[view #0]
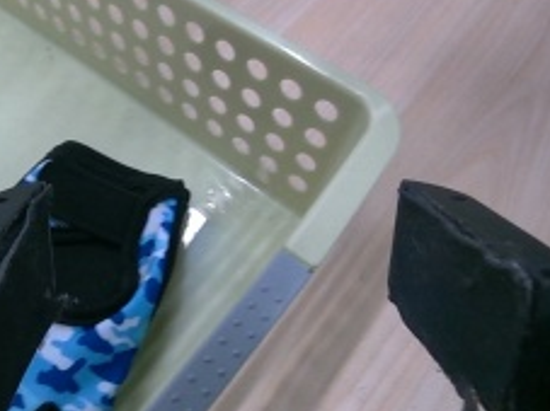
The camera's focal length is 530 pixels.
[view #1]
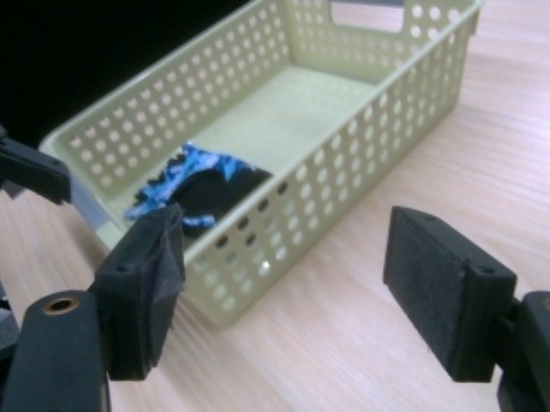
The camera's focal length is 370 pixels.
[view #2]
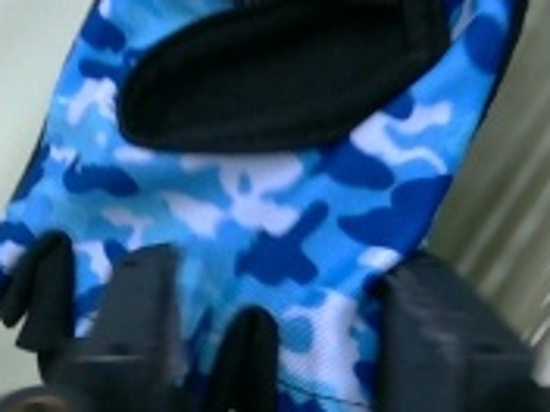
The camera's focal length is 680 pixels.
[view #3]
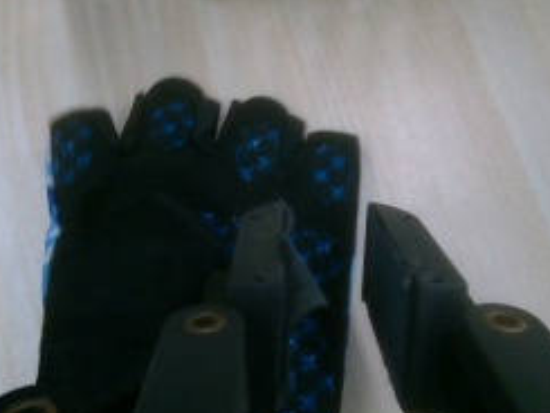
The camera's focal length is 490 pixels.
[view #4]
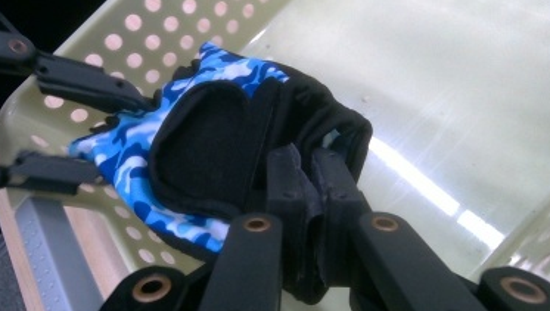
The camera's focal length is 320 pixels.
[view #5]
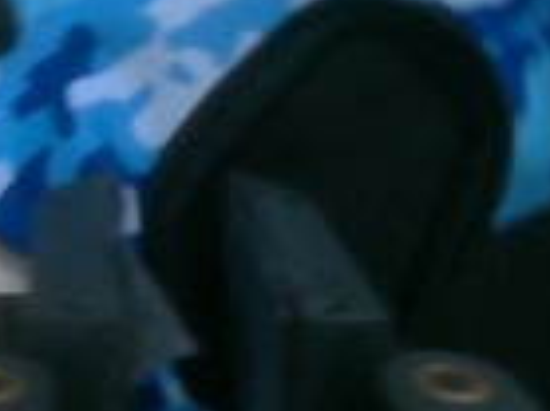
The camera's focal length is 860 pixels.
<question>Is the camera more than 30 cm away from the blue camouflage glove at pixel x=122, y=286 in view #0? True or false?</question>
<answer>false</answer>
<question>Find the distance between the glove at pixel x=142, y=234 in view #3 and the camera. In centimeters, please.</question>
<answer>Approximately 12.7 cm.</answer>
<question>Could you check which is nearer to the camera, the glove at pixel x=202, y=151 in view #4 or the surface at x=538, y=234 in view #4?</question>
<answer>The glove at pixel x=202, y=151 in view #4 sits closer.</answer>
